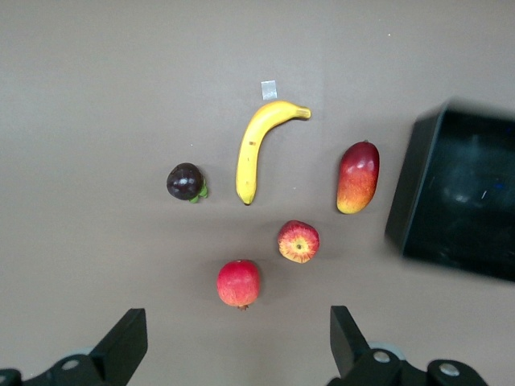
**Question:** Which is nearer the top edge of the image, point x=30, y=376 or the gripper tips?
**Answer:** the gripper tips

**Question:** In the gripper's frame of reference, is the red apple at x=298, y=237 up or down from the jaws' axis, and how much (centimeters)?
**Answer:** down by 3.4

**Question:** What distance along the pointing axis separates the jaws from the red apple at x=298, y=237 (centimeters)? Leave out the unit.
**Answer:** 33.8

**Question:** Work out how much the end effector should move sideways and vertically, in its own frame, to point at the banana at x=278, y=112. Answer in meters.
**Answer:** right by 0.039; up by 0.168

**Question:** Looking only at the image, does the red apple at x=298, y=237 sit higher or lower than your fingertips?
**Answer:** higher

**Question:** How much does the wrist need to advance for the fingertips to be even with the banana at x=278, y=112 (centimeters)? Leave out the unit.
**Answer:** 35.4

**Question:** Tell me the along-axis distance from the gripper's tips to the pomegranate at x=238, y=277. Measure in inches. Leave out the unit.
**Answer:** 13.7

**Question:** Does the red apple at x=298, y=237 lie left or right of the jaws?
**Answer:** right

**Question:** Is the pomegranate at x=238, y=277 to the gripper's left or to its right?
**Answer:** left

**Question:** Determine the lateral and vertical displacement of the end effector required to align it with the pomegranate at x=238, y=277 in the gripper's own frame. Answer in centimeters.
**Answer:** left by 2.6; down by 10.3

